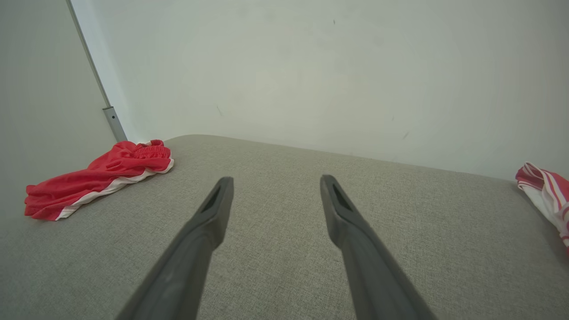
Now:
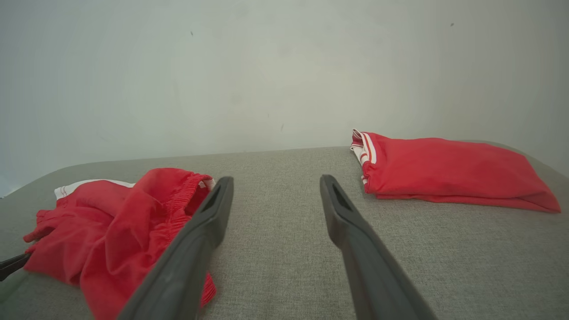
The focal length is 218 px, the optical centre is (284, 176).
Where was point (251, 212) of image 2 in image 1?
[403, 238]
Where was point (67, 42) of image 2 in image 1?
[215, 23]
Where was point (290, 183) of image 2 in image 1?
[444, 213]
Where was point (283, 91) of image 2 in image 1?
[423, 98]
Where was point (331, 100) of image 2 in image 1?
[482, 118]
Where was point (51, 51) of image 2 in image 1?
[199, 30]
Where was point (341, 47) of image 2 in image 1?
[518, 57]
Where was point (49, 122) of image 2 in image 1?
[182, 92]
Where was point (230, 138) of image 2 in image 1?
[342, 137]
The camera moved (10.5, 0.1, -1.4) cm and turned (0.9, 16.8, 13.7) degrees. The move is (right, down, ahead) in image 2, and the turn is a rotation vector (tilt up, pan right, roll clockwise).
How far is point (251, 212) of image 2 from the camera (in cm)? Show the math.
Same point in image 1: (403, 238)
Lens distortion: small
With the camera's turn undone = (403, 238) rotated by (-0.9, -16.8, -13.7) degrees = (340, 215)
Shift in x = 340 - 251 = 89 px
Pixels from centre = 340 - 284 = 56 px
Depth = (focal length × move right - pixels from centre × move ahead) / shift = (218 × 10.5 - 56 × (-1.4)) / 89 = (2289 - (-78.4)) / 89 = 2367.4 / 89 = 26.6 cm
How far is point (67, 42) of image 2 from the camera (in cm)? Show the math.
Same point in image 1: (215, 23)
Lens distortion: too large to triangulate
Estimated depth ≈ 51.9 cm
